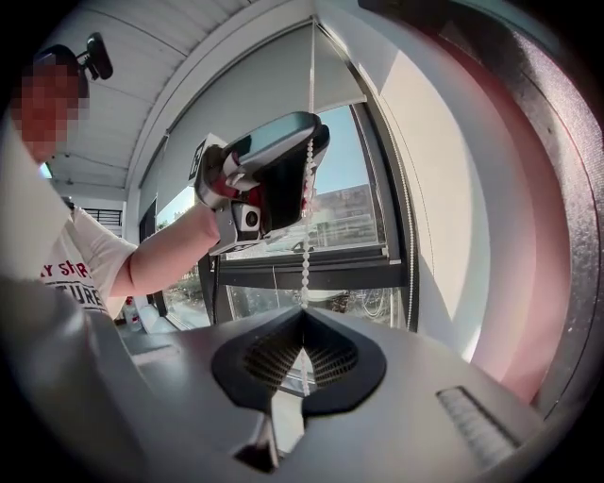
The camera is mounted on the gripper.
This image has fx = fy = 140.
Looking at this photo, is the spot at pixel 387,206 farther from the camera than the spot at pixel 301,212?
yes

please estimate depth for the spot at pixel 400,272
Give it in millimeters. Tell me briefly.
About 355 millimeters.

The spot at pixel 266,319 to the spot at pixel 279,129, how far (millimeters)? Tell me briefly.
Best guess: 149 millimeters.

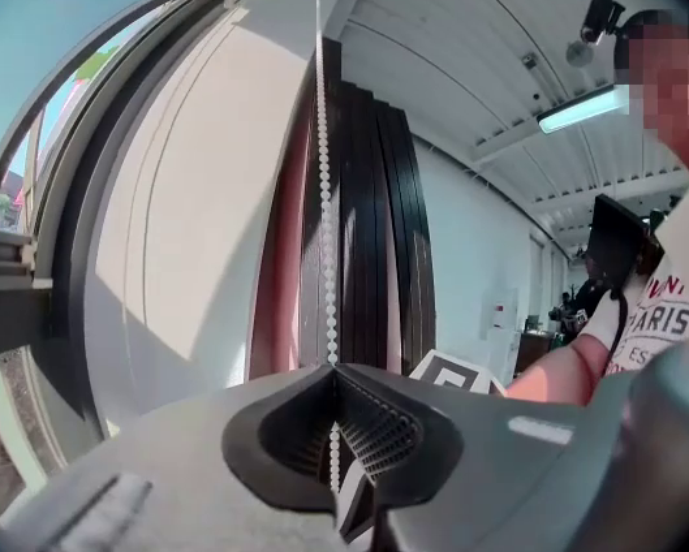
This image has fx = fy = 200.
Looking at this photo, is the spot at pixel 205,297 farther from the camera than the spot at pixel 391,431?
yes

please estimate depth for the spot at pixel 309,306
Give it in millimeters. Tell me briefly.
About 309 millimeters.

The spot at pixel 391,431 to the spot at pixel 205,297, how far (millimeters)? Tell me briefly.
Best guess: 240 millimeters.

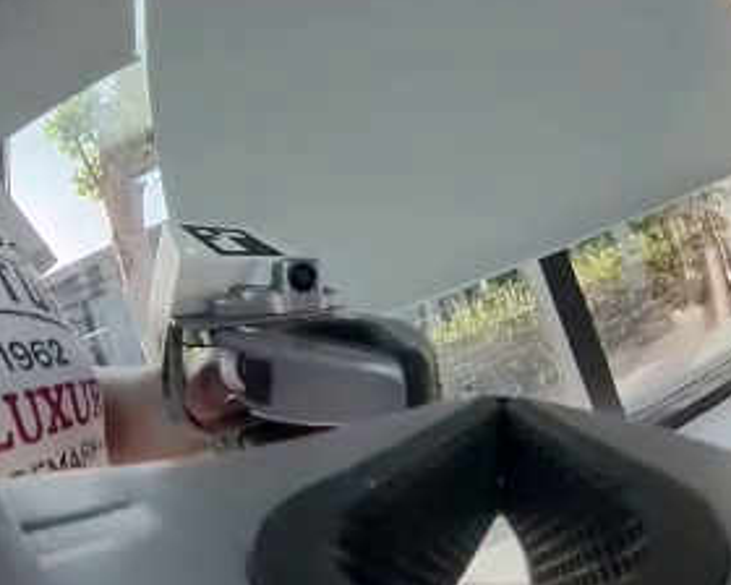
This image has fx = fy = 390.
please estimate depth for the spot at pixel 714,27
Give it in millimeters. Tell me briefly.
About 620 millimeters.

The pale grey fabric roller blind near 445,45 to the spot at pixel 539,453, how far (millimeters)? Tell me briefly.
Best guess: 881 millimeters.

